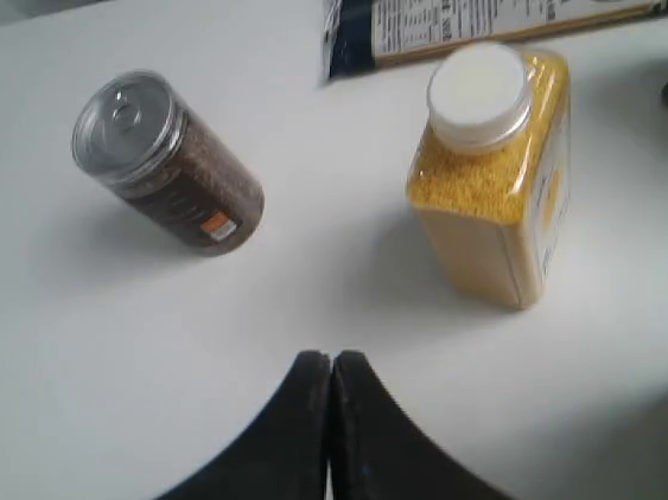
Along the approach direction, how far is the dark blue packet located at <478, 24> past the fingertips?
35.1 cm
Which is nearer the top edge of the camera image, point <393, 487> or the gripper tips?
The gripper tips
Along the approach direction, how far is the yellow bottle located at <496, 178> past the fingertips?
14.6 cm
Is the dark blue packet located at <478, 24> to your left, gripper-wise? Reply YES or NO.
NO
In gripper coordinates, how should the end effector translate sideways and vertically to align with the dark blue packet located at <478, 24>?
Right: 11.4 cm, up: 8.5 cm
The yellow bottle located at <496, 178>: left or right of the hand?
Right
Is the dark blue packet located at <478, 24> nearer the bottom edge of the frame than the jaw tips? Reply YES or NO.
NO
